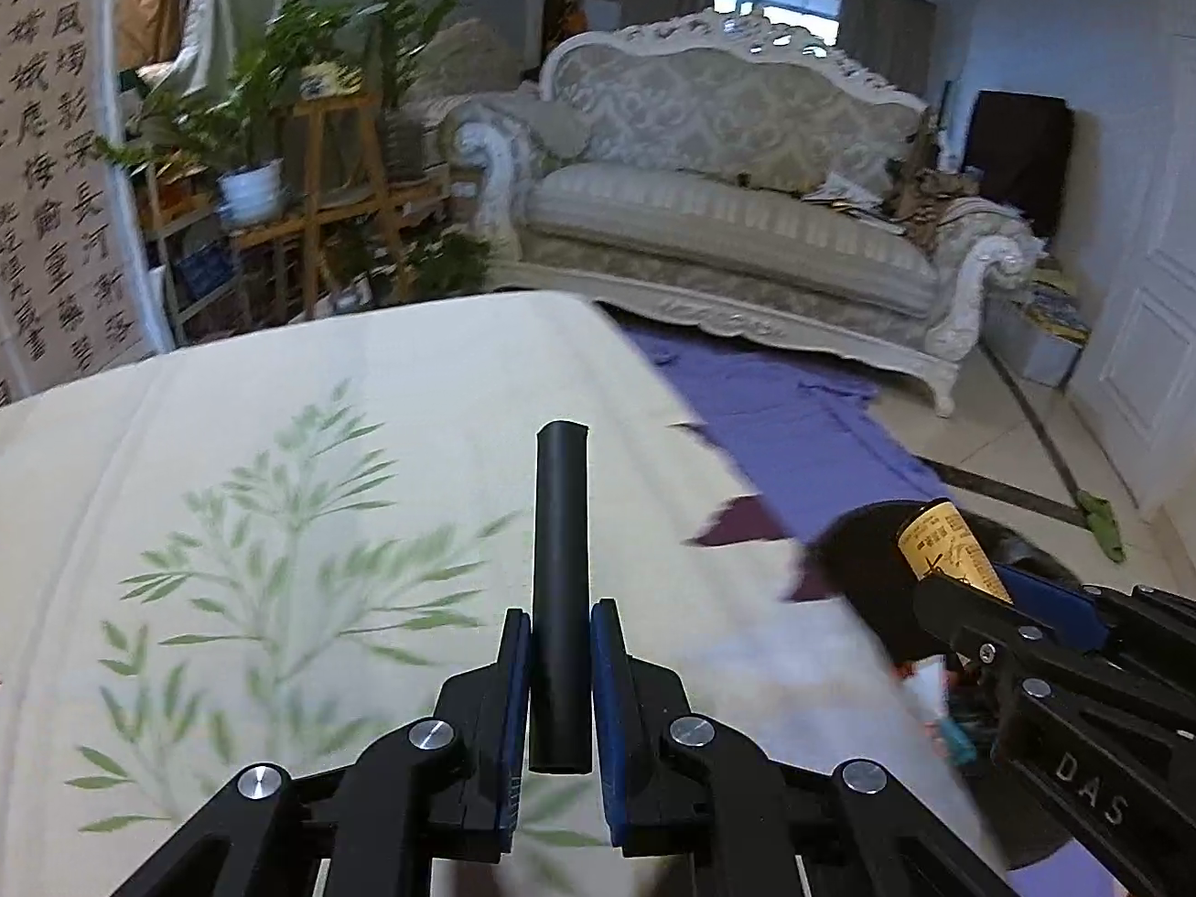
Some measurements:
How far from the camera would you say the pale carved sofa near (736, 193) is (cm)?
It's about 142.6 centimeters away.
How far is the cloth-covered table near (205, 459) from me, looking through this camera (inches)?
Somewhere near 9.9 inches.
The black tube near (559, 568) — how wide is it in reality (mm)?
The black tube near (559, 568): about 13 millimeters.
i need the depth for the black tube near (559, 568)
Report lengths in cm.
Roughly 12.7 centimeters.
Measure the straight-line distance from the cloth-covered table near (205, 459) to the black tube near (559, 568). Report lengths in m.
Estimated: 0.226 meters.
